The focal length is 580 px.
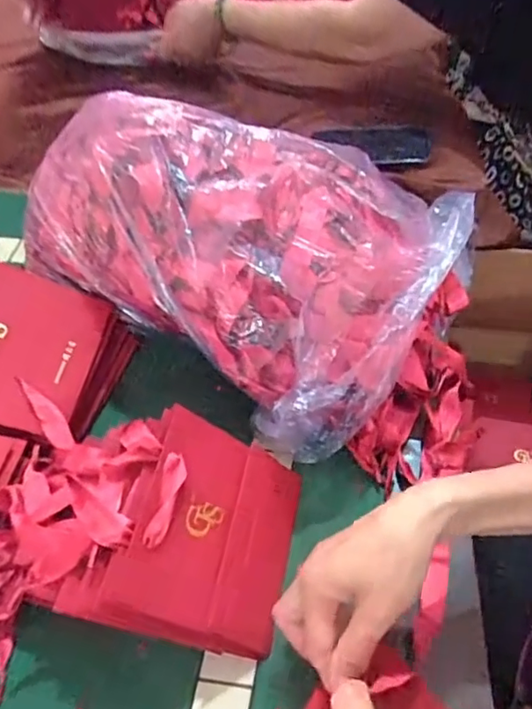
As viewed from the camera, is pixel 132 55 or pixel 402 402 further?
pixel 132 55

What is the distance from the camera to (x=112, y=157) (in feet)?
1.65

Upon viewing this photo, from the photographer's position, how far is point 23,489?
454mm

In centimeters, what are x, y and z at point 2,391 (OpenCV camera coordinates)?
(-21.5, 3.1, 49.8)

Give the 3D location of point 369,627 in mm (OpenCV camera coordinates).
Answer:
(62, 163, 337)

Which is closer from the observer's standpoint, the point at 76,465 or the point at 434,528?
the point at 434,528

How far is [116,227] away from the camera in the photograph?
1.651ft

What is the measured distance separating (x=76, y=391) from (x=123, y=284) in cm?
10.2

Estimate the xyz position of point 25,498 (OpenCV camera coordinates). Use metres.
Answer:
(-0.176, 0.107, 0.446)

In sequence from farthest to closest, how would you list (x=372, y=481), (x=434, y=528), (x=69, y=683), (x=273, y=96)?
(x=273, y=96)
(x=372, y=481)
(x=69, y=683)
(x=434, y=528)

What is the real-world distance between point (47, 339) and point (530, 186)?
2.327ft

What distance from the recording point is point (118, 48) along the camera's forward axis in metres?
1.00

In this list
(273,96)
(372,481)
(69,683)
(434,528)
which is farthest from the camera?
(273,96)

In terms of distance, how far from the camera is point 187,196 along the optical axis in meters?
0.49

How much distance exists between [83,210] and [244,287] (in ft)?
0.55

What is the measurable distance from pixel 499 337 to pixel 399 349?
1.690ft

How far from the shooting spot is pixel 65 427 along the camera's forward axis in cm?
48.5

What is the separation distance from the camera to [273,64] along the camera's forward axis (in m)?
0.94

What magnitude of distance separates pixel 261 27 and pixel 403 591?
2.709 ft

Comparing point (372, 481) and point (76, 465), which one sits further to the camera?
point (372, 481)

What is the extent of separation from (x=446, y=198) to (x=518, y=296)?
0.40m

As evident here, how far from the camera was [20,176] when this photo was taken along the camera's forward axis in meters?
0.80

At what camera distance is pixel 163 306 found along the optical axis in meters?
0.51
